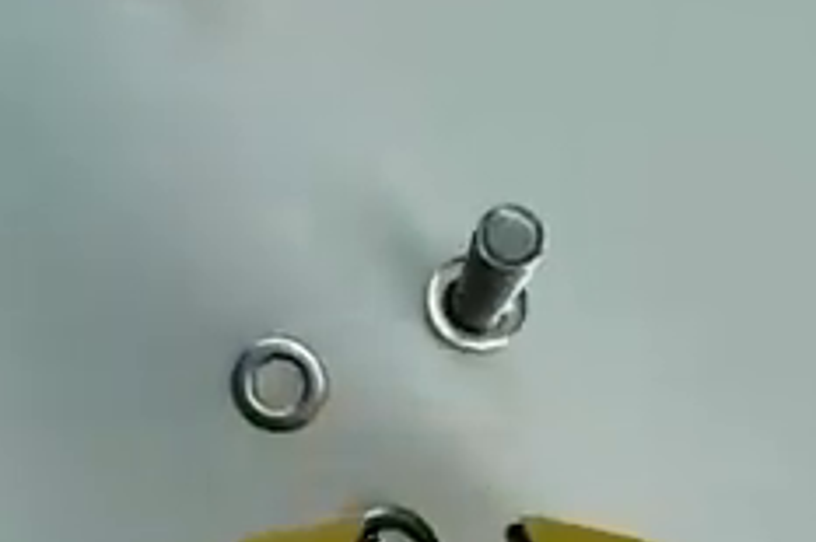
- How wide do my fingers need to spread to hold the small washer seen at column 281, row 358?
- 0.8 inches
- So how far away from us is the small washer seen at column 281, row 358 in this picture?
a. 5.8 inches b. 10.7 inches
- a.
